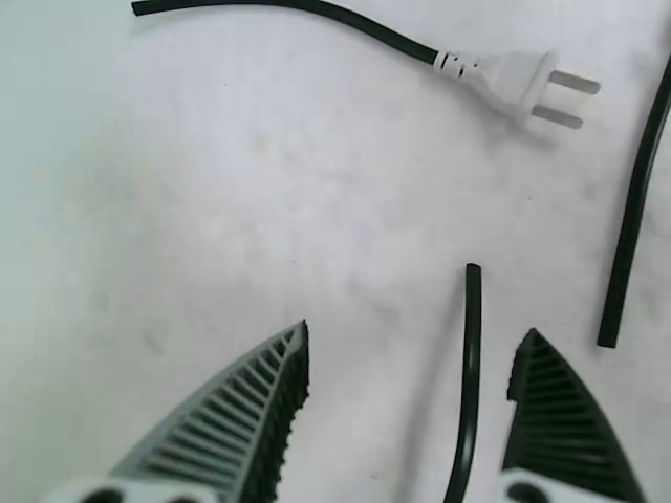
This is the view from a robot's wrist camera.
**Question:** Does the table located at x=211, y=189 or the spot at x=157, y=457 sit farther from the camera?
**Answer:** Farther: the table located at x=211, y=189

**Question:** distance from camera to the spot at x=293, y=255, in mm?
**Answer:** I'd say 175 mm.

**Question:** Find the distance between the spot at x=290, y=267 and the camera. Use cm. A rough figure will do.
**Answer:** The depth is 17 cm.

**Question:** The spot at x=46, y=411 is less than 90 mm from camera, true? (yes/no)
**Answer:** no

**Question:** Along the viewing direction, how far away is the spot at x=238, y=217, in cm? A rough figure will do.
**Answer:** I'd say 18 cm.

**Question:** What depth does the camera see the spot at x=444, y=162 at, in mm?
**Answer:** It's roughly 169 mm from the lens.

